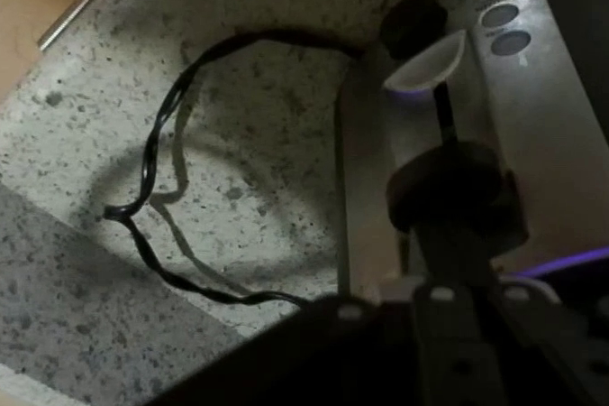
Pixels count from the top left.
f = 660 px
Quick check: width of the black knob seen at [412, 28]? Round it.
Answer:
approx. 3 centimeters
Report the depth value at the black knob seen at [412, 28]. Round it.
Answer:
approx. 27 centimeters
